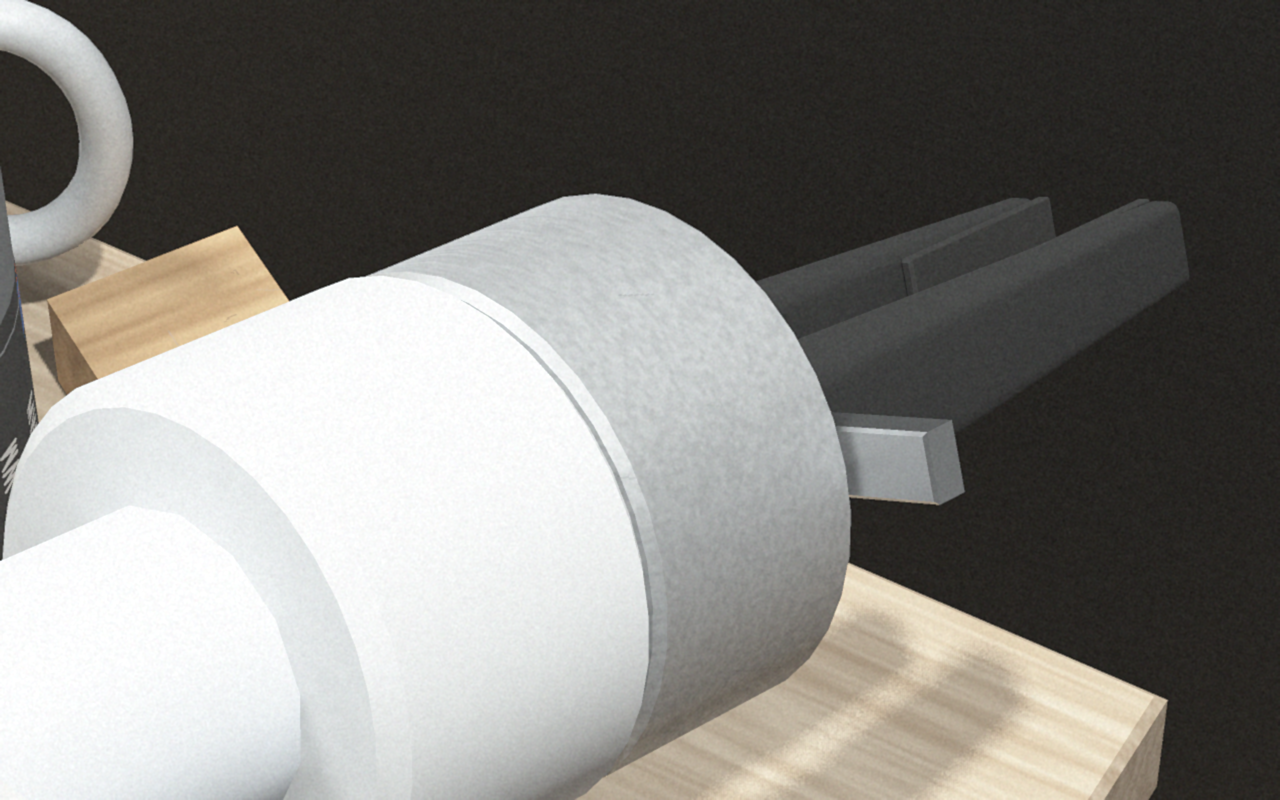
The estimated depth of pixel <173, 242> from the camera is 1552 mm.
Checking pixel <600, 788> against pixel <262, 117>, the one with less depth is pixel <600, 788>.
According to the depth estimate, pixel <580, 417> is 583 mm from the camera.
